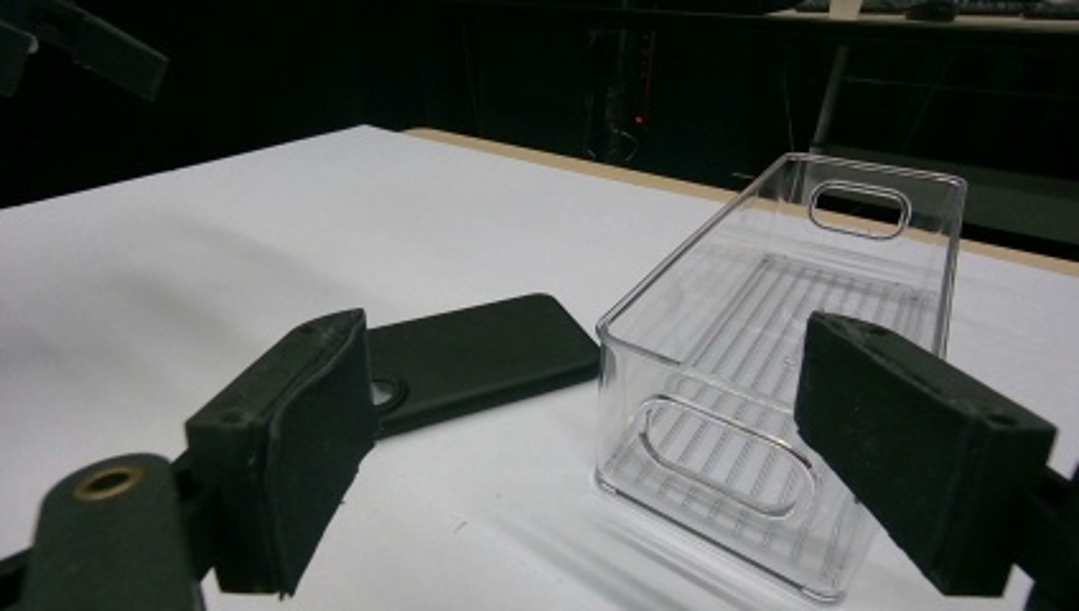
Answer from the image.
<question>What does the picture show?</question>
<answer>Two dark gripper fingers reach over a white tabletop holding a flat black rectangular object and a clear plastic bin.</answer>
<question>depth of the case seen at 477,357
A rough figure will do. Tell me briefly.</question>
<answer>Roughly 11 inches from the viewpoint.</answer>
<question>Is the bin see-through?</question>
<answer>Yes, it's clear.</answer>
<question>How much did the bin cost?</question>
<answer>Can't tell from the photo.</answer>
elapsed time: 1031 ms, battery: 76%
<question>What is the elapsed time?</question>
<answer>1031 ms</answer>
